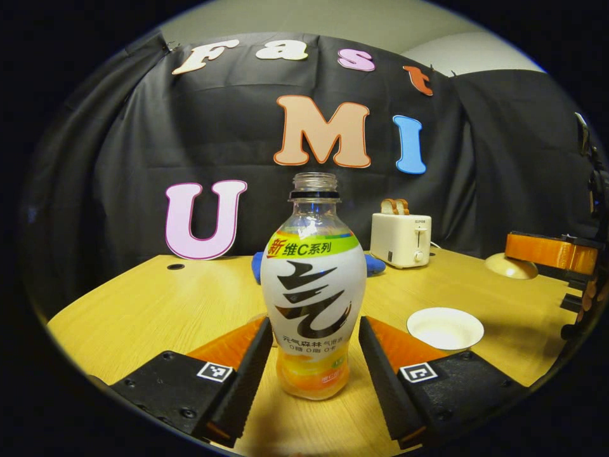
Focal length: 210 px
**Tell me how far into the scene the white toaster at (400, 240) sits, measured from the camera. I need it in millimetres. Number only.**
478

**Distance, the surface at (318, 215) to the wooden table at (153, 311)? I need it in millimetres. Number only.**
342

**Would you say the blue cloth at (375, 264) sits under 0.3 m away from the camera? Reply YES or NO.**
NO.

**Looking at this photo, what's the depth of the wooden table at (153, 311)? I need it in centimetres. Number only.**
24.7

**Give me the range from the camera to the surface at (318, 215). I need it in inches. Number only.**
4.6

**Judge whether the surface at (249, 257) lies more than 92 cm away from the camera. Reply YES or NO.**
NO.

